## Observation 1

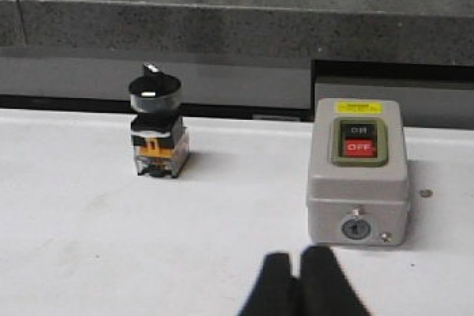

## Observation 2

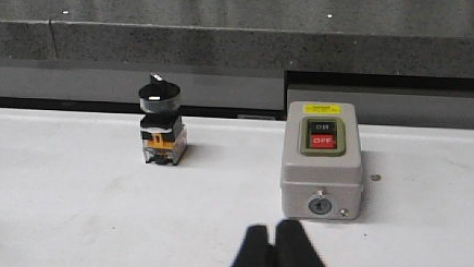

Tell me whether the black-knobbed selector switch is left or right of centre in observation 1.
left
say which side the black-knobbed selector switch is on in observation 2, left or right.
left
